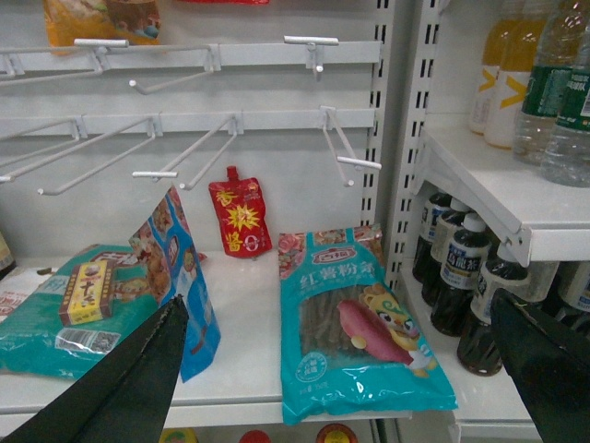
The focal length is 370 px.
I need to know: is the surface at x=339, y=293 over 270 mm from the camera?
Yep.
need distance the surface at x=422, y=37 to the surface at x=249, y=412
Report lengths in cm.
59.1 cm.
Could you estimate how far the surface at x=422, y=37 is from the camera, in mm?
570 mm.
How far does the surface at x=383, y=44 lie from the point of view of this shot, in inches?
22.8 in.
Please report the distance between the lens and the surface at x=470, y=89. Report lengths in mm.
611 mm.
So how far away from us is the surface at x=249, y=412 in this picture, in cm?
44.9 cm.
